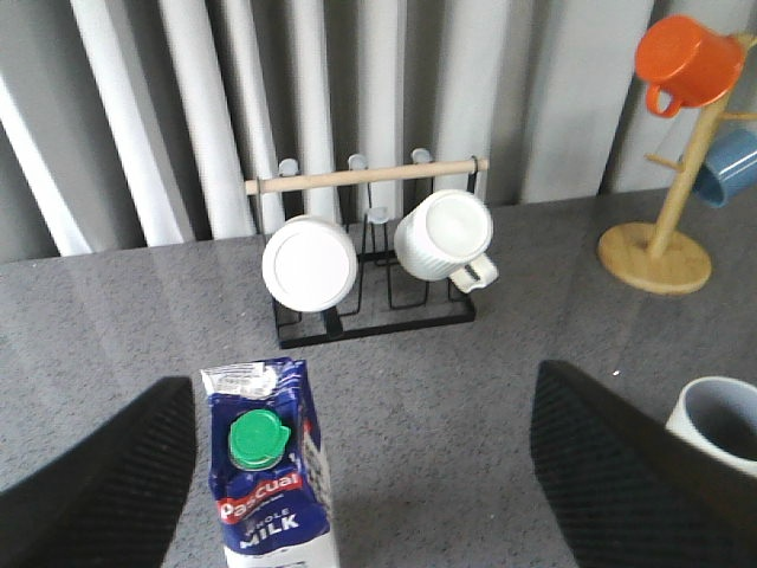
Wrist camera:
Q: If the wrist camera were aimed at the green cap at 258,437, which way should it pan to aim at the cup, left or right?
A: right
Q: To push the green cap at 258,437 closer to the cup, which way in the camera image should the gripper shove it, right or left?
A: right
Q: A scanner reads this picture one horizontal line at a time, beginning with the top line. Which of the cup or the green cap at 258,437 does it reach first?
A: the cup
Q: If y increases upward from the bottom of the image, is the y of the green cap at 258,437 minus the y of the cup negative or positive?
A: negative
